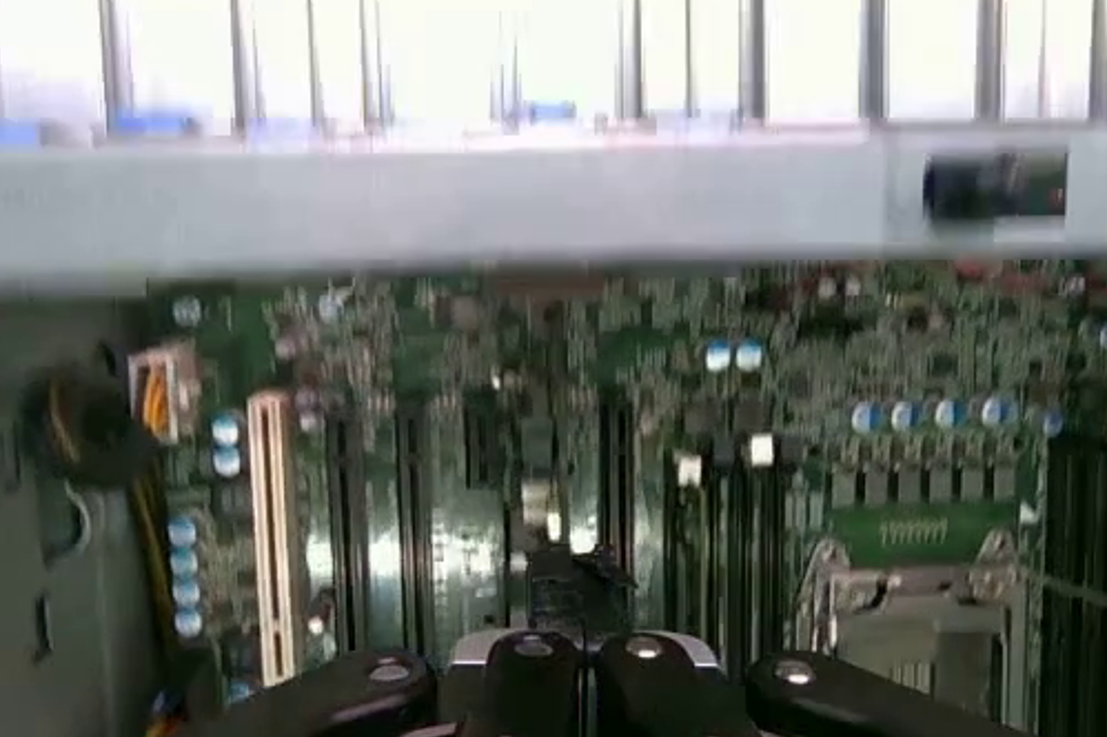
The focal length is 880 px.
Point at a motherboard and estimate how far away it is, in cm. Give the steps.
Location: (795, 451)
Endpoints: (167, 491), (1045, 491)
Span in pixels = 1045 - 167 = 878 px
Physical span ≈ 27.4 cm
Depth = focal length × physical span / span in pixels = 880 × 27.4 / 878 = 27.5 cm
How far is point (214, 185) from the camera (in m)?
0.107
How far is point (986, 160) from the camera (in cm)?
11.4
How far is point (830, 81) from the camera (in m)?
0.281
